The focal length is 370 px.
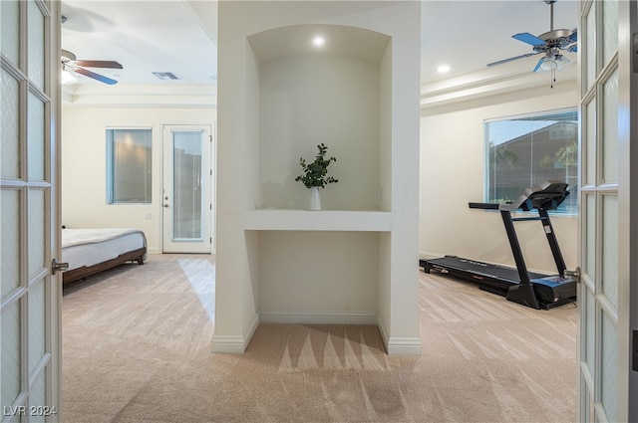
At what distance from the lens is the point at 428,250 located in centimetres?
614

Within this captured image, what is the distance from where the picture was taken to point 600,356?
106 cm

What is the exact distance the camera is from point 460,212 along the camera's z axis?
575 cm

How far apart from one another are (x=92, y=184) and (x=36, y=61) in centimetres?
661

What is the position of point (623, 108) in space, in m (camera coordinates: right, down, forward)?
(0.63, -0.21, 0.77)

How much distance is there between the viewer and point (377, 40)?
106 inches

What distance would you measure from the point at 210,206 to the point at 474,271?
4.53m

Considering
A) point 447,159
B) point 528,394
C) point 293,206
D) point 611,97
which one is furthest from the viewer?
point 447,159

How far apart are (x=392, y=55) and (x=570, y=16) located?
7.75 ft

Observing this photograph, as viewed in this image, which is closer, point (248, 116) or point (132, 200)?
point (248, 116)

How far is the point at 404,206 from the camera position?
2.58 metres

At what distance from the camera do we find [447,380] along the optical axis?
2215 millimetres

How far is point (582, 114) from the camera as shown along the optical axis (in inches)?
51.6

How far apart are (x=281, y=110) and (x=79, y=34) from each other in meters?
3.05

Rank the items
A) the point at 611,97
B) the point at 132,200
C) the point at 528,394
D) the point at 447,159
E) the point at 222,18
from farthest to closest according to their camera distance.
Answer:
the point at 132,200, the point at 447,159, the point at 222,18, the point at 528,394, the point at 611,97

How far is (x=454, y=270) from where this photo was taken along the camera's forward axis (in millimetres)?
4793

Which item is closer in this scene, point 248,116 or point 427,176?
point 248,116

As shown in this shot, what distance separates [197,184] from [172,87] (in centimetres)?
174

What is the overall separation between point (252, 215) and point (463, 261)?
364 centimetres

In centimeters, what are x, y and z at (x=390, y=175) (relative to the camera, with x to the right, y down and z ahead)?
(50, -25, 261)

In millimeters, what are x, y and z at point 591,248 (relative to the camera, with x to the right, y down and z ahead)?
(873, 118, 1195)

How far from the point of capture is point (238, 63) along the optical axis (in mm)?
2574

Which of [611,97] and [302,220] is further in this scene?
[302,220]
